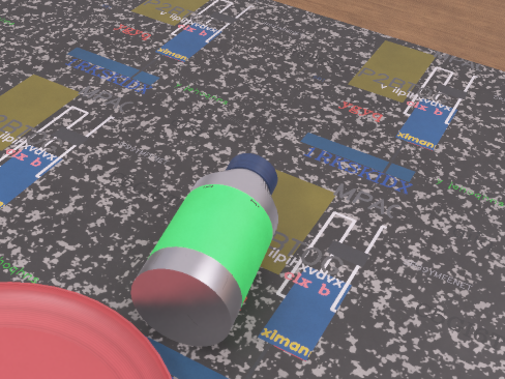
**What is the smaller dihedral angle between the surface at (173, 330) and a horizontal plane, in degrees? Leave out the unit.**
90

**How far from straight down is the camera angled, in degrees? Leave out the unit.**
49

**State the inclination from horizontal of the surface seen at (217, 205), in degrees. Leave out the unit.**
0

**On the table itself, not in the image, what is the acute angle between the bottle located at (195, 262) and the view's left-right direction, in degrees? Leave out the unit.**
71

